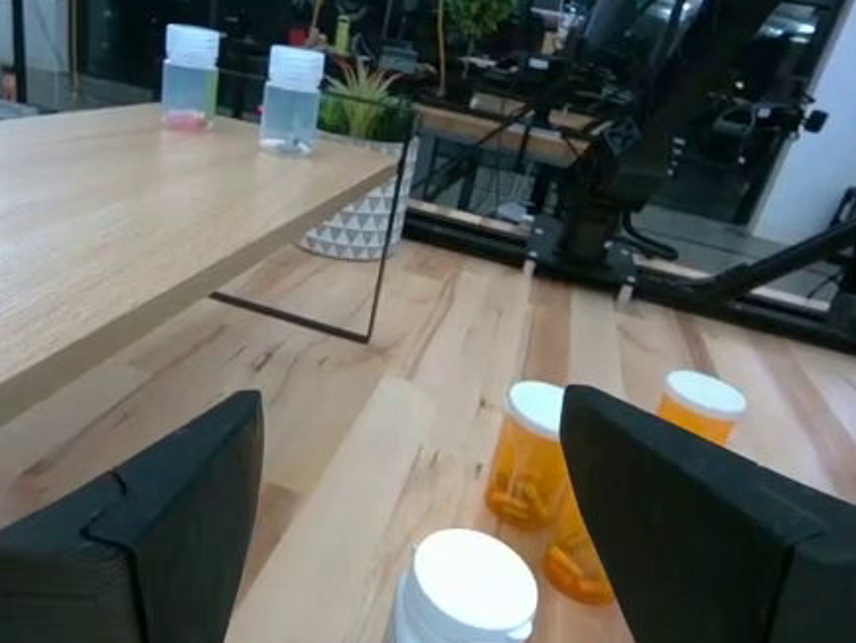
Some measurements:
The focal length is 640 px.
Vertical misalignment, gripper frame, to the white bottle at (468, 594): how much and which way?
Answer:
Down 8.7 cm
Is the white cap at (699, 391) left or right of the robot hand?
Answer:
Right
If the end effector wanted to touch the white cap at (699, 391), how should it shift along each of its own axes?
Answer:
Right 19.4 cm, down 11.9 cm, forward 24.1 cm
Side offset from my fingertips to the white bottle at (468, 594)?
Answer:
Right 2.3 cm
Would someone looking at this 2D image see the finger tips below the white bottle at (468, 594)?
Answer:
No
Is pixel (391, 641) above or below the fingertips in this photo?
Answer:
Below
